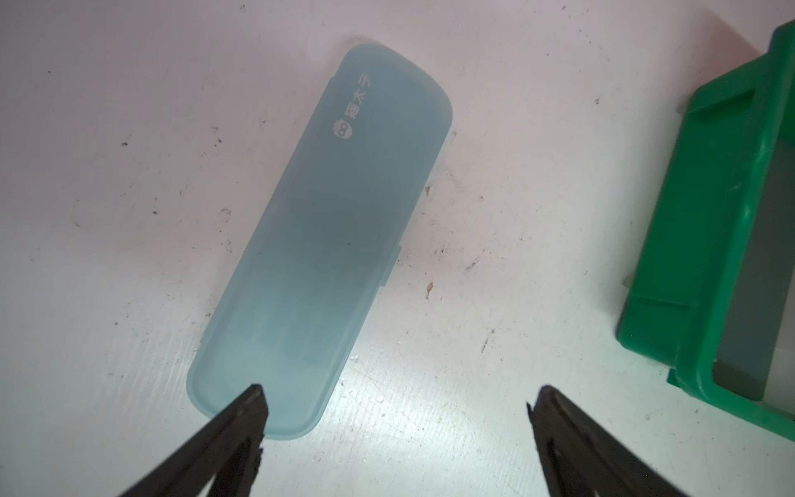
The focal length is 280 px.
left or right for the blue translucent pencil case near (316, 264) left
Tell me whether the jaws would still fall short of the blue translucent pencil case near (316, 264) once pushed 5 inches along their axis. no
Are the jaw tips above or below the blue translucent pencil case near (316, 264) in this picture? below
